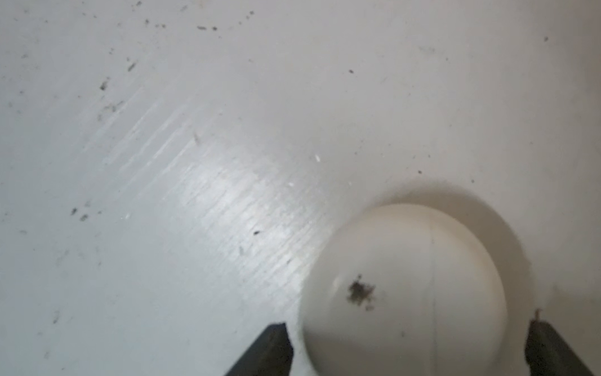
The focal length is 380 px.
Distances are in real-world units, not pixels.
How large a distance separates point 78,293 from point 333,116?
86 millimetres

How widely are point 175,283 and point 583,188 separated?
0.12 meters

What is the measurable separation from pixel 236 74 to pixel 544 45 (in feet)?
0.28

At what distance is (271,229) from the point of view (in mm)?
113

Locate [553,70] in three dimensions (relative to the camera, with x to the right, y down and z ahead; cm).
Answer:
(6.7, -2.9, 8.5)

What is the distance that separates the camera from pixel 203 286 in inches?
4.74

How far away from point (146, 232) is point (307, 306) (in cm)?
5.1

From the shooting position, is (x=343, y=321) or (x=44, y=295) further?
(x=44, y=295)

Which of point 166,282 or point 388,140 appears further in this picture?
point 166,282

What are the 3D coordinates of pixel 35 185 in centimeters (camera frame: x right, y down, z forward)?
(-7.1, -0.2, 13.1)

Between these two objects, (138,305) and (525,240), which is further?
(138,305)

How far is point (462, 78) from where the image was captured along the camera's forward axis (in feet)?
0.30

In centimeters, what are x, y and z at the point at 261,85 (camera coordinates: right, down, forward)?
(-1.0, -2.7, 10.8)

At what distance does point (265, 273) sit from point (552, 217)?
80 mm

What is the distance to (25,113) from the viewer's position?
0.13 m

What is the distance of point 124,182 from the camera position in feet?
0.40

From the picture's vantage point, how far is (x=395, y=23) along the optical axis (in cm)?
9.6

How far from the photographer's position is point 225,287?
0.389 feet

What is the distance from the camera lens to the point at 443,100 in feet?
0.31

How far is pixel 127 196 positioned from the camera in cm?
12.3

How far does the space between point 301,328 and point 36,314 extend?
75 millimetres
